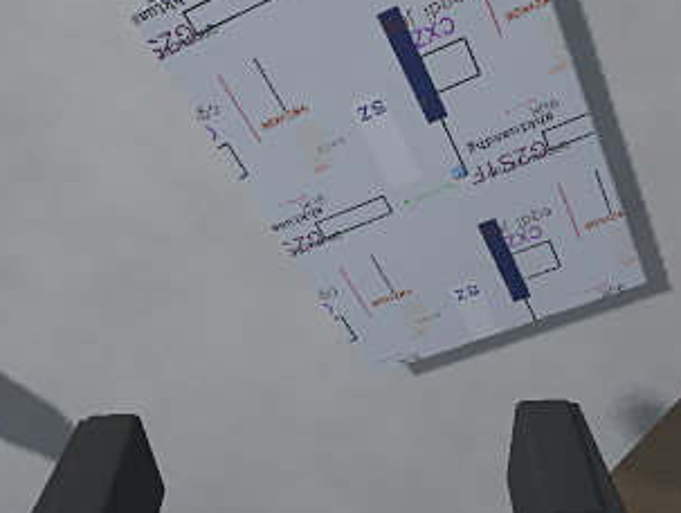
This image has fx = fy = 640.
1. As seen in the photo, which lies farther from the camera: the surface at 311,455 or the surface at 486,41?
surface at 311,455
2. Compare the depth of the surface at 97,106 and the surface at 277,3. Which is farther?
surface at 97,106
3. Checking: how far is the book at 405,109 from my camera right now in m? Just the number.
0.232
